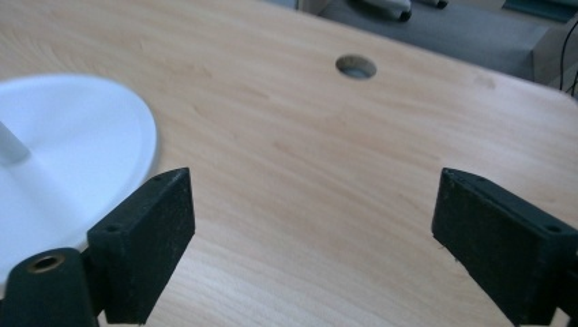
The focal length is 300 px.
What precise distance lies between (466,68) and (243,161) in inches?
12.08

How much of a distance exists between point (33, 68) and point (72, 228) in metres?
0.221

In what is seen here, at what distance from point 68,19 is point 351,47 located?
362 mm

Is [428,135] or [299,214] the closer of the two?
[299,214]

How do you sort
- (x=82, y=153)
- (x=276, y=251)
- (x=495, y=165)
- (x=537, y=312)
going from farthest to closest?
1. (x=495, y=165)
2. (x=82, y=153)
3. (x=276, y=251)
4. (x=537, y=312)

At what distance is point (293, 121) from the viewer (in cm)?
28.9

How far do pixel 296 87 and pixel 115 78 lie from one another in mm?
193

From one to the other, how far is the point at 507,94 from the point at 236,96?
310 millimetres

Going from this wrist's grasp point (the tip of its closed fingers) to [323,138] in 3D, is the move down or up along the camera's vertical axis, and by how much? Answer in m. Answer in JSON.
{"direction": "up", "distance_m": 0.030}

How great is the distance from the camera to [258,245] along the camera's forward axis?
21.1 centimetres

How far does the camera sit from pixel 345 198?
240 mm

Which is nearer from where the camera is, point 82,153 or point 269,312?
point 269,312

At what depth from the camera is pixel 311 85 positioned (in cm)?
32.6

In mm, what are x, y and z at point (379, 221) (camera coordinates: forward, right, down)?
(229, 71, 45)

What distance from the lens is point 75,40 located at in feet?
1.146

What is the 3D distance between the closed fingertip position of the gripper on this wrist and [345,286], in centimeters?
11.8

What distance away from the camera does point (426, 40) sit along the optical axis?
161.9 centimetres

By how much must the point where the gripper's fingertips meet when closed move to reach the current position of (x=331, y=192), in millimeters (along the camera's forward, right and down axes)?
(130, 27, 18)

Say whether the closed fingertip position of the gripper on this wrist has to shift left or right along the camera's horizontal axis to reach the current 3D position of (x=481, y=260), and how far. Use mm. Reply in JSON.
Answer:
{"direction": "right", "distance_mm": 42}

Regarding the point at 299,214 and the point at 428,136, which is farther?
the point at 428,136

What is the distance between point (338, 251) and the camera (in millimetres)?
212

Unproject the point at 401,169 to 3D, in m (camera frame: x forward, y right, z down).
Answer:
(0.262, 0.100, 0.006)

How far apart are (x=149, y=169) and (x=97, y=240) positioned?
0.188m

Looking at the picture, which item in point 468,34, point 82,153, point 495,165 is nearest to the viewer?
point 82,153

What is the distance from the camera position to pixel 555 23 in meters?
1.052

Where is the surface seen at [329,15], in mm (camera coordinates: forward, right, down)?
(1708, 236, -854)

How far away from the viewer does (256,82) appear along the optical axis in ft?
1.056
